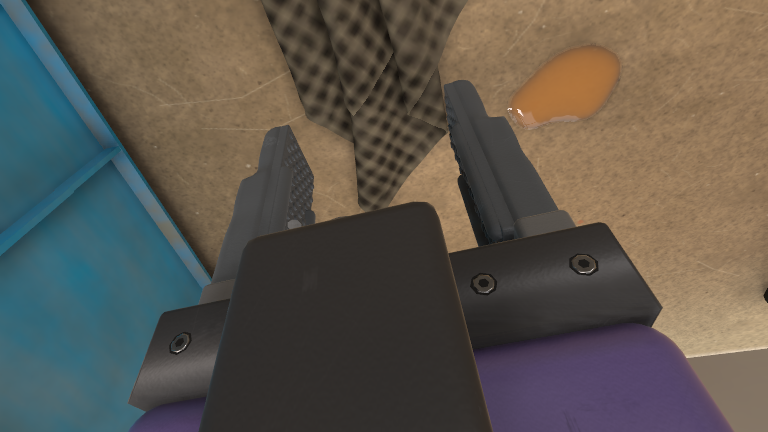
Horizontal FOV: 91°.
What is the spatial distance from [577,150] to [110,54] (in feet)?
1.06

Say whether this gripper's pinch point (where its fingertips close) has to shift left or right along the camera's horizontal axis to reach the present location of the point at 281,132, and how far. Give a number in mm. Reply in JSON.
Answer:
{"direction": "left", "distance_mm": 35}

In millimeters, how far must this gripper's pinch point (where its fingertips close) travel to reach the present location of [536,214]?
84

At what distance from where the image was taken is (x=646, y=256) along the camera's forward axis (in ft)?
1.16

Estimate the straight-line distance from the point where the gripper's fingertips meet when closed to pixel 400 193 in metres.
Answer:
0.15

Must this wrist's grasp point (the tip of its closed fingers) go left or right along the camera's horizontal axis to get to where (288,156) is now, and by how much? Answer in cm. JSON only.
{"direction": "left", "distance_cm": 3.1}

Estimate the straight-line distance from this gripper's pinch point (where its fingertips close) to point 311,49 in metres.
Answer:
0.10

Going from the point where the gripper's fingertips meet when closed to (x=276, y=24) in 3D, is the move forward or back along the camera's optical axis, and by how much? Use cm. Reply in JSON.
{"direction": "forward", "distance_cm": 6.0}

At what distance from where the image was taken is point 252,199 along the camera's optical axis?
4.66 inches

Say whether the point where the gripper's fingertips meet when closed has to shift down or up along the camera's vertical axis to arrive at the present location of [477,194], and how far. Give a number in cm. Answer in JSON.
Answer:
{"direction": "down", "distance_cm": 2.8}

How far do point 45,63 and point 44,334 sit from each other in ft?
0.51

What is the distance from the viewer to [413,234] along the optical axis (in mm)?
52

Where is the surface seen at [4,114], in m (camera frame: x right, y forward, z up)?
(-0.195, 0.194, 0.052)

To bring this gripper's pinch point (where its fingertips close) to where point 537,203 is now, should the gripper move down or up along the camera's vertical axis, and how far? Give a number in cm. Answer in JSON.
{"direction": "down", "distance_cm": 3.1}

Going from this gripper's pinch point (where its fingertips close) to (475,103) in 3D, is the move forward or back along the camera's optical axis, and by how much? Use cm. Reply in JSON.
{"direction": "back", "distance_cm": 2.8}

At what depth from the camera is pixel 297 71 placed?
0.23 meters

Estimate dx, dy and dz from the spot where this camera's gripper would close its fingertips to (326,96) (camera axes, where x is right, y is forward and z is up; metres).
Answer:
(-0.033, 0.094, 0.045)

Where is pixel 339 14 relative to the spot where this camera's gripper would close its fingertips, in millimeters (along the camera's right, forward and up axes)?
(-20, 52, 77)

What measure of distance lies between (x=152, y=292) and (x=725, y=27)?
423 millimetres

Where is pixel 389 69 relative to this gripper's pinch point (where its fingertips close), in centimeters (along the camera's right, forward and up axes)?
(0.8, 8.6, 6.0)
